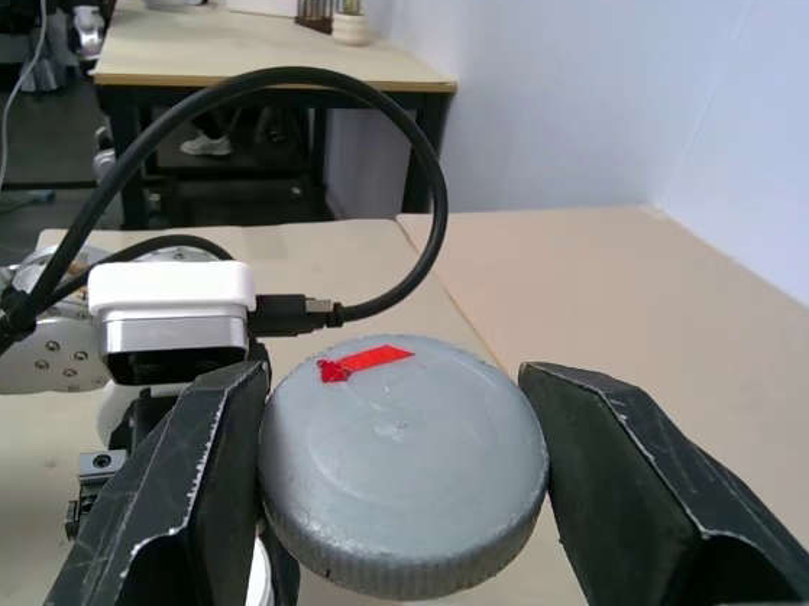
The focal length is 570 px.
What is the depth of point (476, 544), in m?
0.075
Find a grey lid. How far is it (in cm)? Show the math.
Pixel: (404, 472)
Edges: (259, 467), (546, 467)
Span in pixels = 546 - 259 = 287 px
Real span ≈ 4.3 cm
Distance from the camera = focal length * real span / span in pixels = 570 * 4.3 / 287 = 8.5 cm
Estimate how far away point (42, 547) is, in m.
0.325
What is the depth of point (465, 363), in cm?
10.2
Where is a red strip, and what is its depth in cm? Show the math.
Pixel: (333, 370)
Edges: (320, 373), (409, 352)
Span in pixels = sqrt((409 - 320)^2 + (373 - 352)^2) = 91 px
Real span ≈ 1.7 cm
Distance from the camera = focal length * real span / span in pixels = 570 * 1.7 / 91 = 10.6 cm
